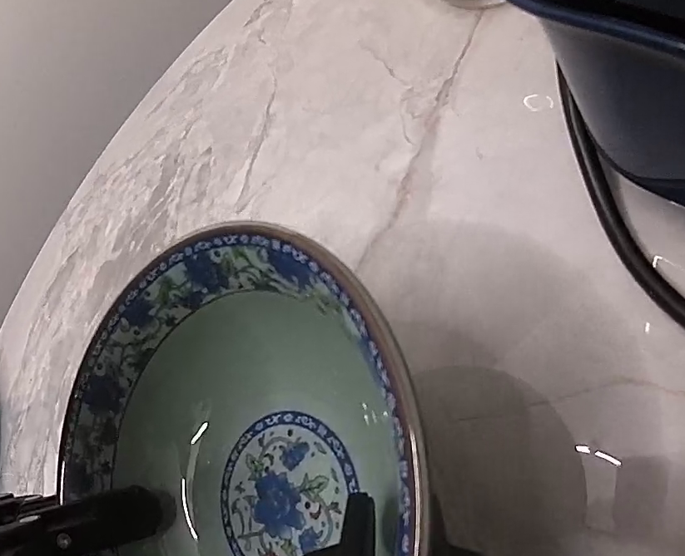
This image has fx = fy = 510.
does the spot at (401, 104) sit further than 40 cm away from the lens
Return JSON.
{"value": false}
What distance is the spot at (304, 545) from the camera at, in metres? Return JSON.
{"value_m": 0.13}
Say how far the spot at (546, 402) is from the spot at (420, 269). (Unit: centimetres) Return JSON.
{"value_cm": 7}
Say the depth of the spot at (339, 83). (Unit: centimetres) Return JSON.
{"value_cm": 29}
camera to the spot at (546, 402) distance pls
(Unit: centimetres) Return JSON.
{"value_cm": 15}
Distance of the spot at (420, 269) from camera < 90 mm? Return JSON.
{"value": false}
